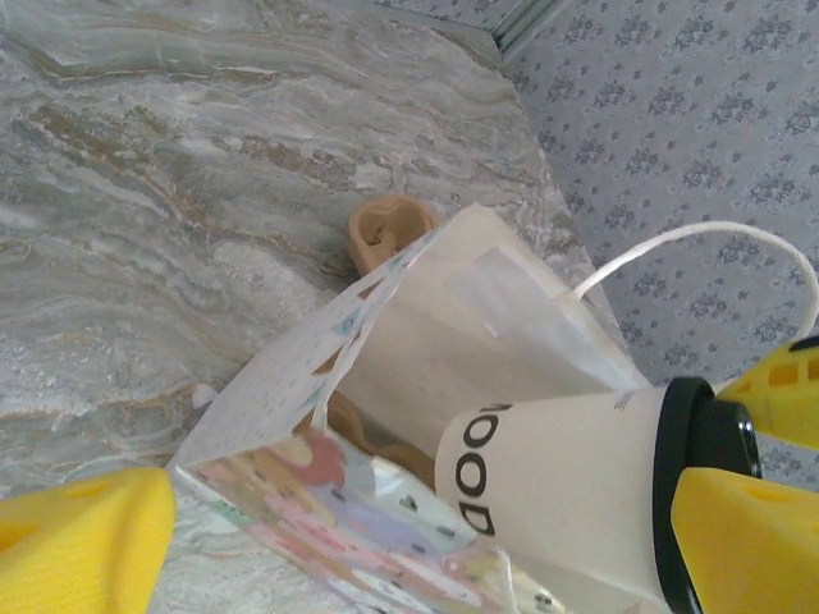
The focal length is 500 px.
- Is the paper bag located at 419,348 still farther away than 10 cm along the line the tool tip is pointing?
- yes
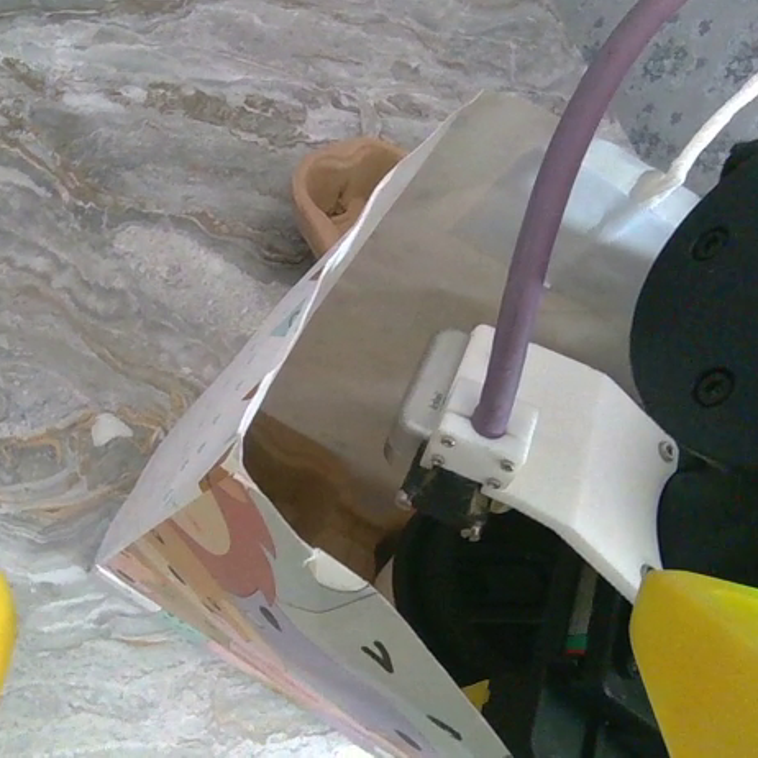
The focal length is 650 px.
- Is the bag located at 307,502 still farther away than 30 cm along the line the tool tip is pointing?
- no
